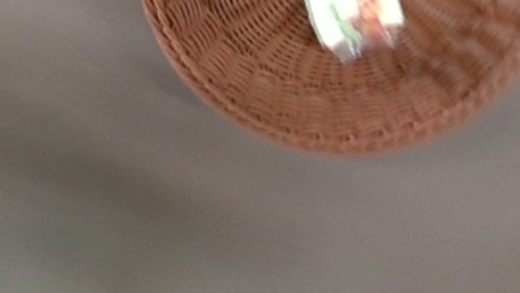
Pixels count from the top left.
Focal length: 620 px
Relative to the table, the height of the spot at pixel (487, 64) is 1.7 inches.
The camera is 19.2 inches above the table.
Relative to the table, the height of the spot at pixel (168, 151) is 0.0 inches.
